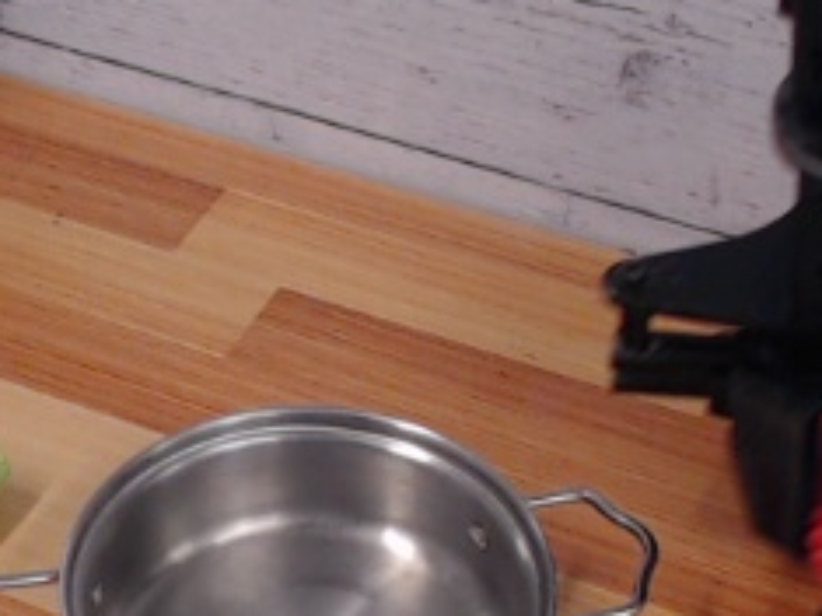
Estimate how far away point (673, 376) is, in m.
0.441
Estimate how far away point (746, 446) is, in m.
0.437
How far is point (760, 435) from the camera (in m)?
0.433
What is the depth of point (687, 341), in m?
0.441
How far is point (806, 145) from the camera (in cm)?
38.1
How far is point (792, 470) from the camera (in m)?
0.439
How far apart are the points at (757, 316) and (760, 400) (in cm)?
1.9
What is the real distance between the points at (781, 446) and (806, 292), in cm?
4.0
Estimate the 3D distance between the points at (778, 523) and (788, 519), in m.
0.003
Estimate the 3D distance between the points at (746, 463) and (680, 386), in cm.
2.1
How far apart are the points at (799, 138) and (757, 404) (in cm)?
6.4
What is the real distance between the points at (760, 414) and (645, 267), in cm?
3.8
